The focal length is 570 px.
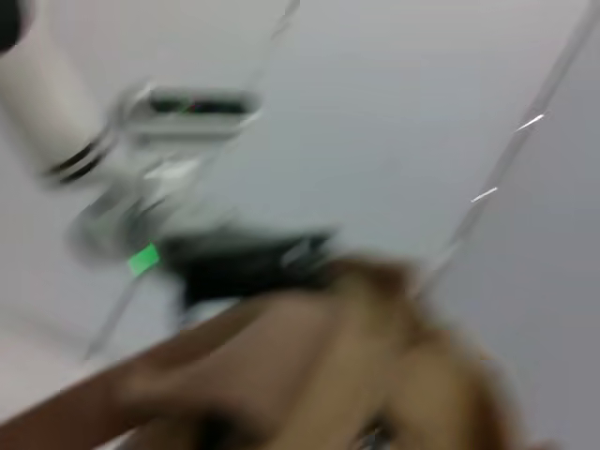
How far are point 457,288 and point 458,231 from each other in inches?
3.43

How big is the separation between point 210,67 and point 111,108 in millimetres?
135

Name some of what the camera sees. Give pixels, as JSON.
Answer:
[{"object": "khaki food bag", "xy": [327, 375]}]

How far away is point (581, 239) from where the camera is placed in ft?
2.293

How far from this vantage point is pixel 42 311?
745mm

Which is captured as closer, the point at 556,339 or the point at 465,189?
the point at 556,339

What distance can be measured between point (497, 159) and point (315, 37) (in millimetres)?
326

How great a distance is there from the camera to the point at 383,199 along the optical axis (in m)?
0.824

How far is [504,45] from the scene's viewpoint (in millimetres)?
813

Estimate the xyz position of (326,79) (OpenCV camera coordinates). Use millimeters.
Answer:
(28, -200, 771)

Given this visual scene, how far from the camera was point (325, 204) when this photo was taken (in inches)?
31.80

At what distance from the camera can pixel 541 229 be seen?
0.760 meters

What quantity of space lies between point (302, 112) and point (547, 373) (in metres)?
0.445

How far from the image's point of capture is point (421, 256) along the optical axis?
0.856m

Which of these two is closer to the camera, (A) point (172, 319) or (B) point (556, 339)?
(B) point (556, 339)

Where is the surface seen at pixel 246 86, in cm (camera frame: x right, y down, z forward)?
(-7.9, -18.4, 75.0)

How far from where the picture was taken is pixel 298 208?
80.0 cm
